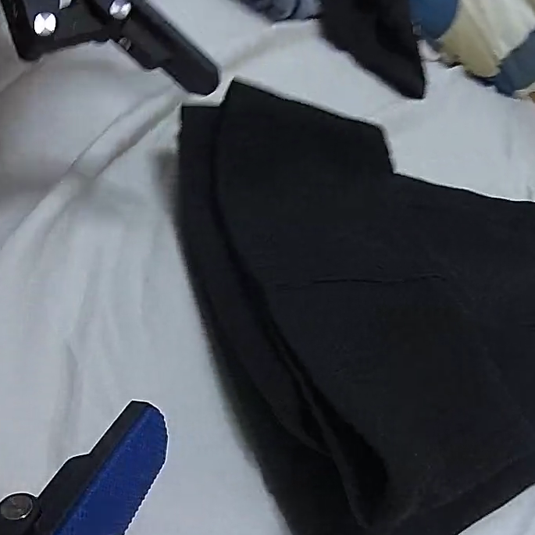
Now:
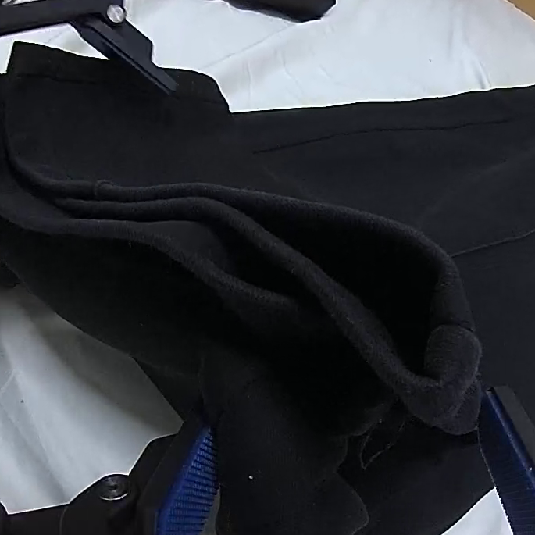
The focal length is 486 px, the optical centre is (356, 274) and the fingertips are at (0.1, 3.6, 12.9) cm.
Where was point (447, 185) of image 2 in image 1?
[512, 275]
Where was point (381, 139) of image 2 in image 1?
[475, 223]
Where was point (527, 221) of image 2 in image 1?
out of view
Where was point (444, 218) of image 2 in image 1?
[509, 295]
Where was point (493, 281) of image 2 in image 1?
out of view
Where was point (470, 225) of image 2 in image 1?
[525, 305]
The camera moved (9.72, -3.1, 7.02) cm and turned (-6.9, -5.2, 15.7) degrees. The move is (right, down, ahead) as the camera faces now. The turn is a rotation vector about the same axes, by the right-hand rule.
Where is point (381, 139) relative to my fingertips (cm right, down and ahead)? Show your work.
In image 1: (475, 223)
Lens distortion: small
With the camera's turn undone = (475, 223) rotated by (6.9, 5.2, -15.7) degrees = (498, 123)
Shift in x = 498 - 381 = 117 px
Pixels from centre = 498 - 356 = 142 px
Depth = (focal length * move right - pixels from centre * move ahead) / shift = (486 * 9.72 - 142 * 7.02) / 117 = (4723.92 - 996.84) / 117 = 3727.08 / 117 = 31.9 cm
Right of the camera ~ 1.7 cm
Down from the camera ~ -9.1 cm
Offset = (right, down, depth) - fingertips = (1.7, -9.1, 31.9) - (0.1, 3.6, 12.9) = (1.6, -12.7, 19.0) cm
Between the fingers? no
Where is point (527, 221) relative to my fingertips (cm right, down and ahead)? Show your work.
In image 1: out of view, so can't triangulate
Depth ~ 30.0 cm
Right of the camera ~ 11.1 cm
Down from the camera ~ -3.5 cm
Offset = (right, down, depth) - fingertips = (11.1, -3.5, 30.0) - (0.1, 3.6, 12.9) = (11.0, -7.1, 17.1) cm
Between the fingers? no
